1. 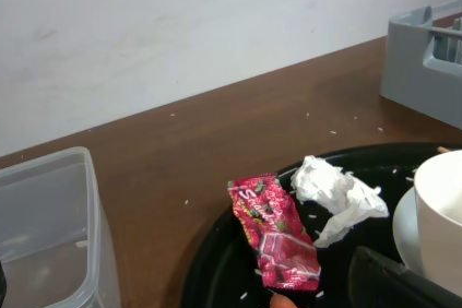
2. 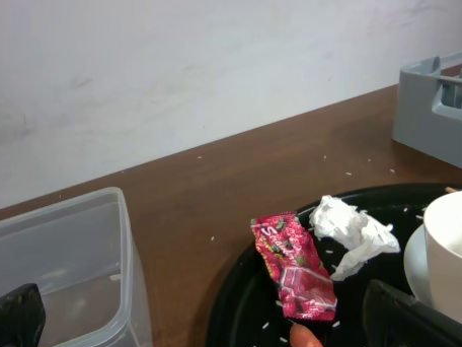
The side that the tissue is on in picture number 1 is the right.
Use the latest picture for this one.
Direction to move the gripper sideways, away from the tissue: left.
